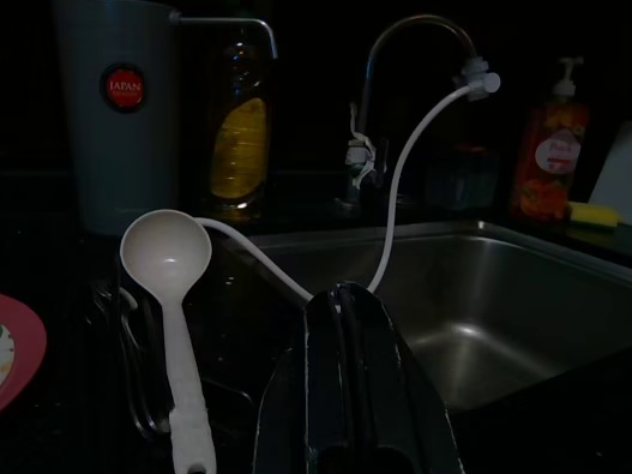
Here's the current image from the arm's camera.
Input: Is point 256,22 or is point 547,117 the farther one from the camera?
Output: point 547,117
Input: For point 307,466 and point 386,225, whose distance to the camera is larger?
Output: point 386,225
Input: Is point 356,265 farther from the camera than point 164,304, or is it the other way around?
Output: point 356,265
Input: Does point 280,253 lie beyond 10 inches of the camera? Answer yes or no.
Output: yes
